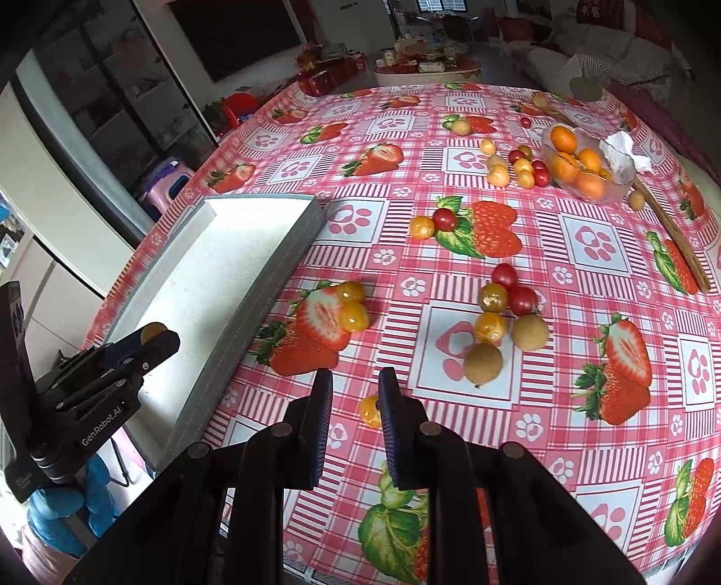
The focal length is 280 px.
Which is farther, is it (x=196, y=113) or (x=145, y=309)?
(x=196, y=113)

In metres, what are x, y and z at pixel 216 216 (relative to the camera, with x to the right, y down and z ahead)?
(-0.206, -0.136, 0.363)

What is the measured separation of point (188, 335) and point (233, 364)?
8.2 centimetres

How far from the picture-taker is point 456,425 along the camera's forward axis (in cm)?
15.3

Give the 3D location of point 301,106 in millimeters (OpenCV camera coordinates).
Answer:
(-127, -489, 537)

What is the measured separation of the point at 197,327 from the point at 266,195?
0.164 m

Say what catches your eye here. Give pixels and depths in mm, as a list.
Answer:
- small orange fruit (370, 411): 169 mm
- tablecloth (450, 251): 221 mm

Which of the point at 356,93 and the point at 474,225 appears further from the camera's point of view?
the point at 356,93

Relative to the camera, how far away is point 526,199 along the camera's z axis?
22.9 cm

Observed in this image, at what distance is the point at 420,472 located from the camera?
0.207 ft

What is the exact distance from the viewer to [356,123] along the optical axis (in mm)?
416

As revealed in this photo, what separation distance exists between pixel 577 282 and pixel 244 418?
0.290 metres

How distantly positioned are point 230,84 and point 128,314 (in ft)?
8.678

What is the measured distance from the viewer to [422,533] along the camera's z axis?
0.122 metres

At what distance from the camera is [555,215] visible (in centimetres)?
20.9

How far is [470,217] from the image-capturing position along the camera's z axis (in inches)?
9.26

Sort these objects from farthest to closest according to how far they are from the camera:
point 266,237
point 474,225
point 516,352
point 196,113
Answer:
point 196,113 → point 266,237 → point 474,225 → point 516,352

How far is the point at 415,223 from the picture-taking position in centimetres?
22.6
